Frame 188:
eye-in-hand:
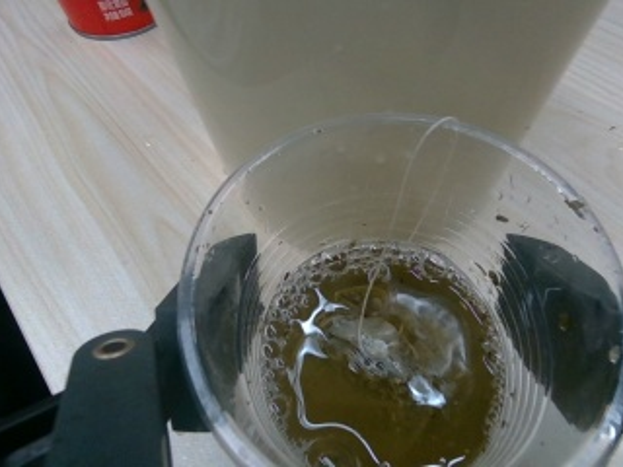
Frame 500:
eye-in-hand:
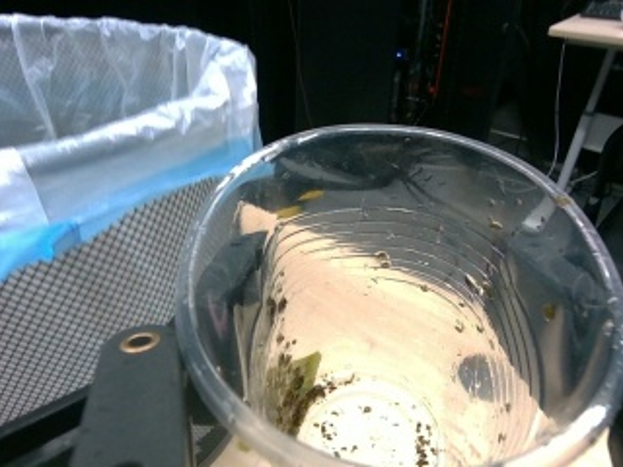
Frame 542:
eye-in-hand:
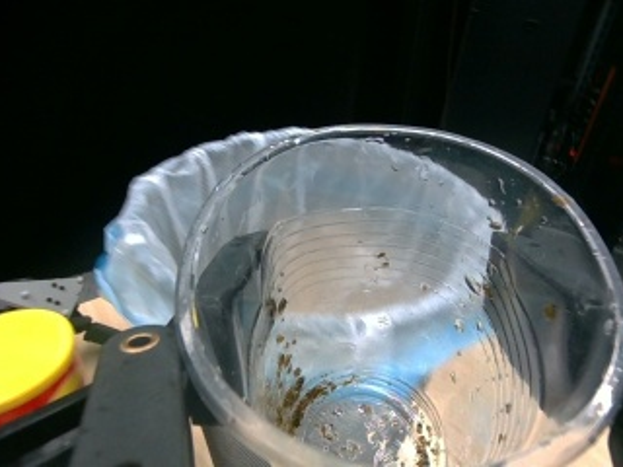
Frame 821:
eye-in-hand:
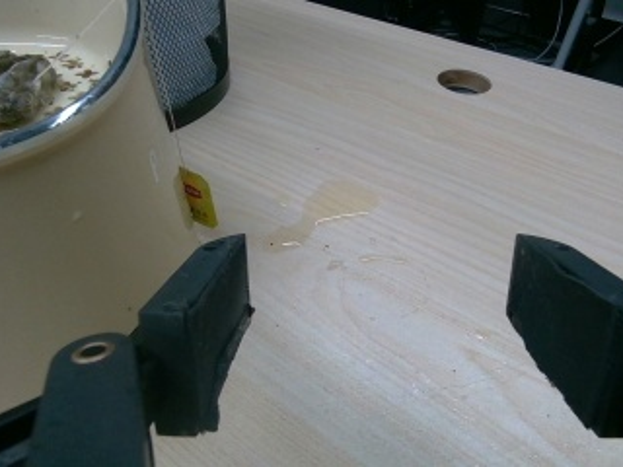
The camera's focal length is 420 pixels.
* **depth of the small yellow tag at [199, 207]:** 22 cm
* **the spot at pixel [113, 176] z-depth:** 11 cm
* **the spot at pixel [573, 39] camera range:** 162 cm
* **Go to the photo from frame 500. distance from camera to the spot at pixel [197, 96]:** 17 cm
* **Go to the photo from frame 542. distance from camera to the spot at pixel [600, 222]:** 165 cm
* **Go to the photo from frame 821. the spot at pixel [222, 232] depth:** 25 cm
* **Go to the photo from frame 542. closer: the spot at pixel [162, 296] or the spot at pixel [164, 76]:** the spot at pixel [162, 296]
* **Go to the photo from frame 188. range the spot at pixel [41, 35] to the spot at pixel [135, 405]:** 31 cm
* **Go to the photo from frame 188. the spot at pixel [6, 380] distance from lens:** 17 cm
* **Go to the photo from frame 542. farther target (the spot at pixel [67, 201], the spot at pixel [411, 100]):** the spot at pixel [411, 100]
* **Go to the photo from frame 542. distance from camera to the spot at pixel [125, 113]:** 121 cm
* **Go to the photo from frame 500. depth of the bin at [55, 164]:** 14 cm
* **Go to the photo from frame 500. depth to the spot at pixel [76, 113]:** 33 cm
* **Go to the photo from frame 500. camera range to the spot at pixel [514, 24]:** 134 cm
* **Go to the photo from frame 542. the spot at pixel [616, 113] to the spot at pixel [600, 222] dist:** 47 cm
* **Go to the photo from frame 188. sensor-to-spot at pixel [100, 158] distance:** 22 cm
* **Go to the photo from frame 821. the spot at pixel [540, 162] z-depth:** 29 cm
